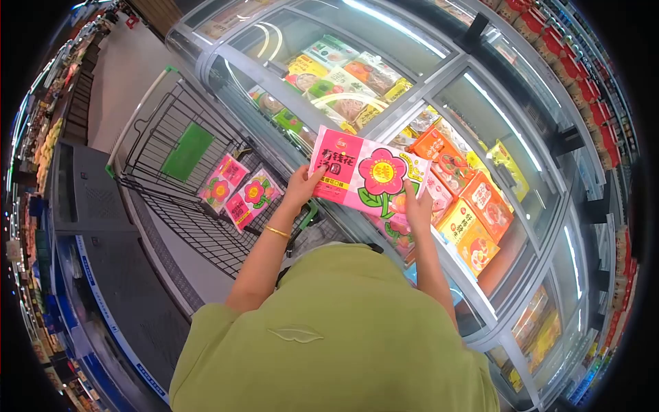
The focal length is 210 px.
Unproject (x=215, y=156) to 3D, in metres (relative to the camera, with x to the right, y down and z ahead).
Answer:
(-0.564, -0.274, 0.933)

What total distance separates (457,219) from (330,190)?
1.645 ft

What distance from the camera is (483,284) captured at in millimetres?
614

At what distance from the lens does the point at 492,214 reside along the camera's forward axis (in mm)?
655

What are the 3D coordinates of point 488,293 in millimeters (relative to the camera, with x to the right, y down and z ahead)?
(598, 310, 560)

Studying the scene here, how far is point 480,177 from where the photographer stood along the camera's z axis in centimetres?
68.6

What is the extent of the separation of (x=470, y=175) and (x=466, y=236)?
0.255 meters

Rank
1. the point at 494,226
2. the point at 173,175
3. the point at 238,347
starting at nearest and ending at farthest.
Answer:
1. the point at 238,347
2. the point at 494,226
3. the point at 173,175

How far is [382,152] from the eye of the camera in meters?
0.458

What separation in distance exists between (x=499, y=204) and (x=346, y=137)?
72.7 centimetres

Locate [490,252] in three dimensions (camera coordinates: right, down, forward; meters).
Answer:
(0.644, 0.166, 0.629)

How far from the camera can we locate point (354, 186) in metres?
0.470

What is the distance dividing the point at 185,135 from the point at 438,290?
3.447 feet

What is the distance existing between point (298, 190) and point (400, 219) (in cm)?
23.3

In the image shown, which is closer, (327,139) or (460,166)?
(327,139)

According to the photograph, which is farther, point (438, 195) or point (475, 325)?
point (438, 195)

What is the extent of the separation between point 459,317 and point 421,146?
2.198 ft

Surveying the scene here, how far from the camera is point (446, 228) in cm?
65.3

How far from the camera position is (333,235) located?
1.400 meters

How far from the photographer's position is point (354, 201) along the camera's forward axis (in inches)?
18.47

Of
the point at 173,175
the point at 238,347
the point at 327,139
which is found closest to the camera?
the point at 238,347

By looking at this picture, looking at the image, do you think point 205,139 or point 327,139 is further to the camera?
point 205,139

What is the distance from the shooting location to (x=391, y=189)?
18.00 inches
